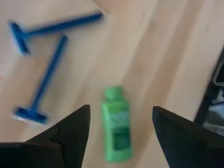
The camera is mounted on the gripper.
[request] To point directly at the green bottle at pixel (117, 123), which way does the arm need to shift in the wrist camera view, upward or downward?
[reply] Down
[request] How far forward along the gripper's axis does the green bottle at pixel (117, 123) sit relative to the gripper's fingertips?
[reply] About 2.8 inches
